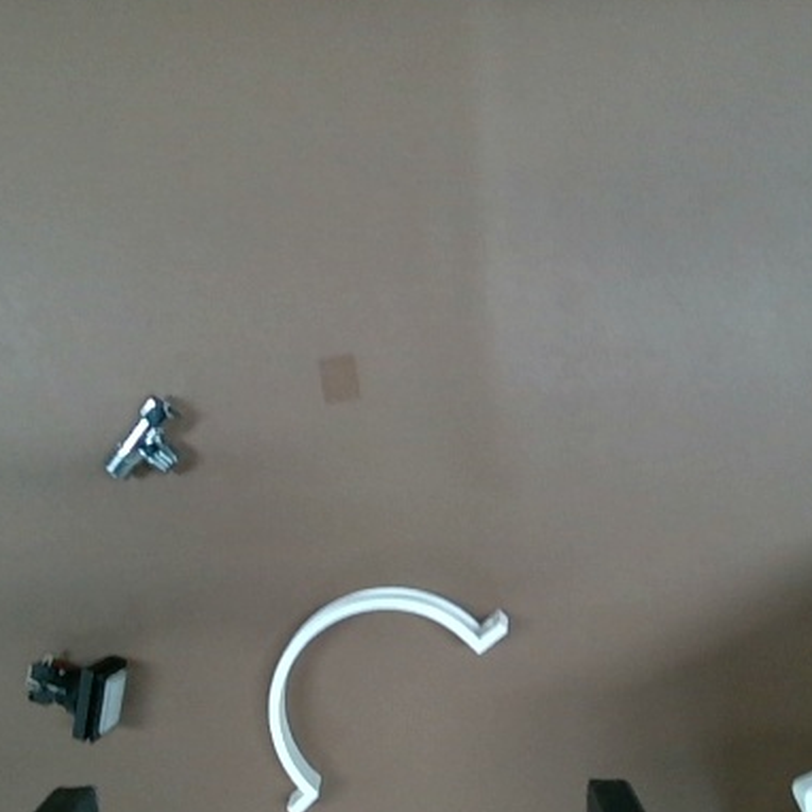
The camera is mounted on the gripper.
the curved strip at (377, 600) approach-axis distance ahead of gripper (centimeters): 37.9
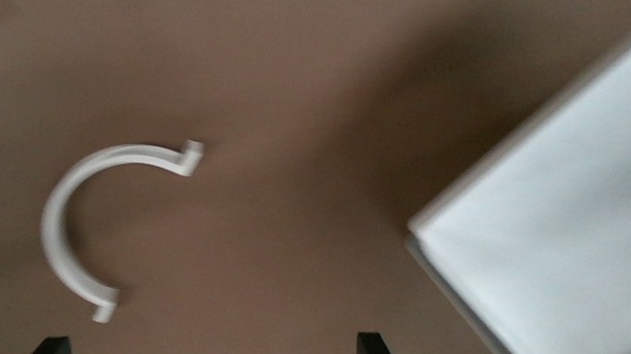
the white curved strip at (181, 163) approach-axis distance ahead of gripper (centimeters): 26.0
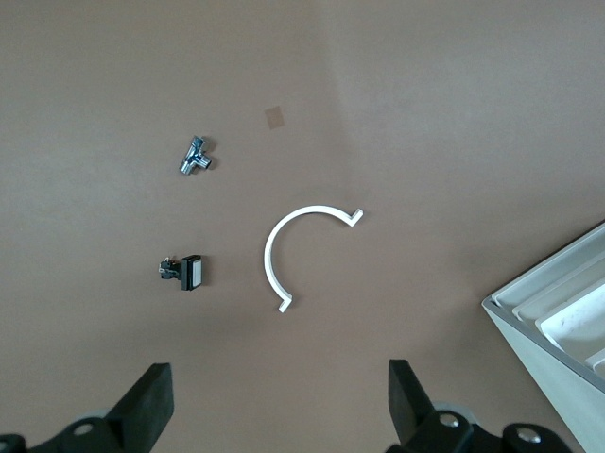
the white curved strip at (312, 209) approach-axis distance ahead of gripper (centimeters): 39.8
